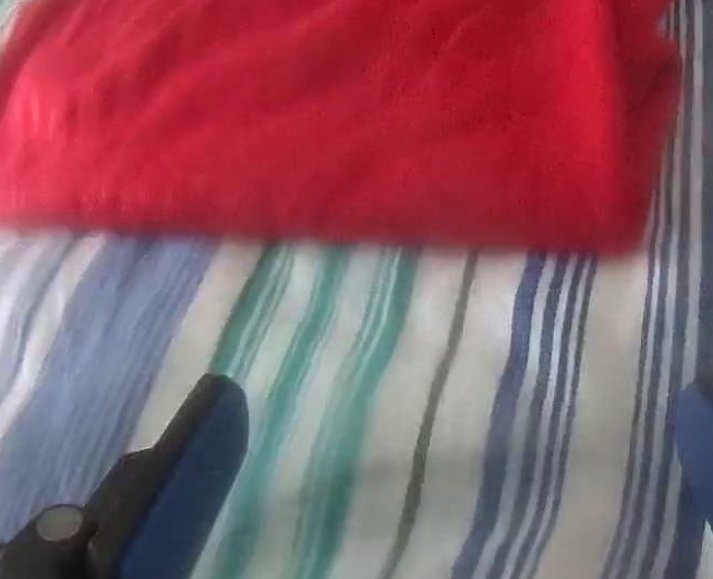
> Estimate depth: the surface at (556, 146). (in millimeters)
142
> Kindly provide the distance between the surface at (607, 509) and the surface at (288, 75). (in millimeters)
153
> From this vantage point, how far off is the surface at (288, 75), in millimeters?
197
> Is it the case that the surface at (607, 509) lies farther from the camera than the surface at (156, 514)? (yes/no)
yes
